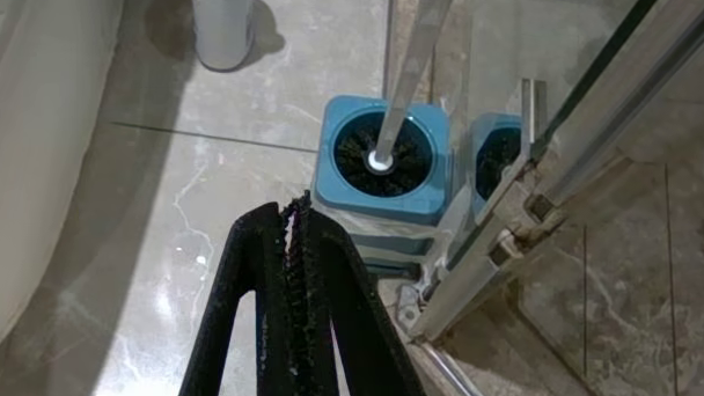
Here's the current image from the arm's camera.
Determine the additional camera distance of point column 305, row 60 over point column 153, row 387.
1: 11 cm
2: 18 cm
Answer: 2
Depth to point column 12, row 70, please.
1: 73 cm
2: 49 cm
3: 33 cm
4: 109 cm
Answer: 2
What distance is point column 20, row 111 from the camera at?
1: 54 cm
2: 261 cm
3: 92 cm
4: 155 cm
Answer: 1
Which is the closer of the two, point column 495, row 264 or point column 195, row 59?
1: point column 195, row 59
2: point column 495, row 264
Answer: 2
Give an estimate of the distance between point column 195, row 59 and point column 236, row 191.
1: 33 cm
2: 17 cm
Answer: 2
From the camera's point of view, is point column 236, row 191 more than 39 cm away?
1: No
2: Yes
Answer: 2
